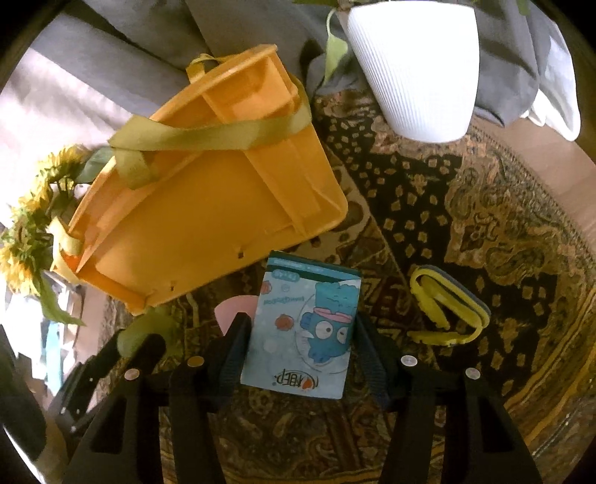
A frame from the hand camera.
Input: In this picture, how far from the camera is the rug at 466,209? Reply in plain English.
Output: The rug at 466,209 sits 0.148 m from the camera.
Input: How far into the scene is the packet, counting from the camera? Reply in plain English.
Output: The distance between the lens and the packet is 0.105 m.
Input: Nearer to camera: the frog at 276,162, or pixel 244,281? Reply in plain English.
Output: I can't find the frog in this picture.
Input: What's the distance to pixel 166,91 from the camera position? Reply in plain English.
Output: The camera sees pixel 166,91 at a depth of 0.222 m.
